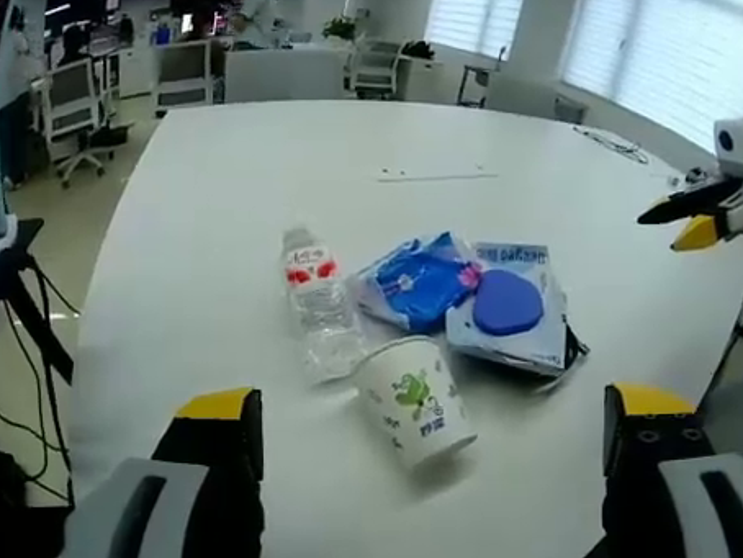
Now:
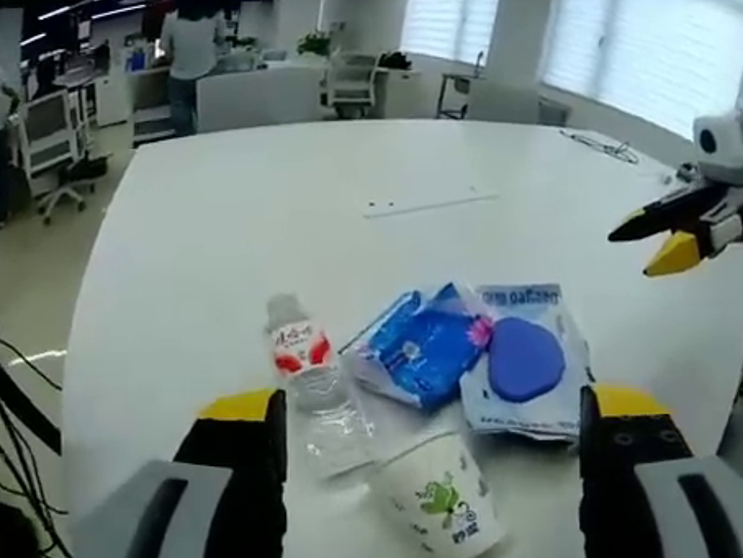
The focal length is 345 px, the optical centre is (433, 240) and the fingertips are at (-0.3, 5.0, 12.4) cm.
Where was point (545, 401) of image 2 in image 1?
[522, 338]
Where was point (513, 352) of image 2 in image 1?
[497, 296]
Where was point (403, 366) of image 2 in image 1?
[397, 294]
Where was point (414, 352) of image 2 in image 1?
[408, 284]
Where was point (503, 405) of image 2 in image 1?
[483, 335]
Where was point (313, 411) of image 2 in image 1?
[315, 322]
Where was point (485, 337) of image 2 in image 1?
[474, 281]
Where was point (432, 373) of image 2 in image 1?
[422, 303]
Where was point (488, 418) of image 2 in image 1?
[467, 342]
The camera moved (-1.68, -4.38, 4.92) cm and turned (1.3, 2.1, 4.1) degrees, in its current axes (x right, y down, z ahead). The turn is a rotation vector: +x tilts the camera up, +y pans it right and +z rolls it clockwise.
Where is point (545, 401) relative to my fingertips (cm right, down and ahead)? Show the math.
Match in image 1: (522, 338)
Lens distortion: too large to triangulate
Depth ≈ 26.0 cm
Right of the camera ≈ 9.6 cm
Down from the camera ≈ 13.7 cm
From the fingertips = (right, down, depth) - fingertips = (9.6, 13.7, 26.0) - (-0.3, 5.0, 12.4) = (9.9, 8.7, 13.6) cm
Is that point where the fingertips would close? no
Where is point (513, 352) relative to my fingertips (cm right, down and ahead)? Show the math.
Match in image 1: (497, 296)
Lens distortion: too large to triangulate
Depth ≈ 31.2 cm
Right of the camera ≈ 7.6 cm
Down from the camera ≈ 10.7 cm
From the fingertips = (right, down, depth) - fingertips = (7.6, 10.7, 31.2) - (-0.3, 5.0, 12.4) = (7.9, 5.7, 18.8) cm
Is that point where the fingertips would close? no
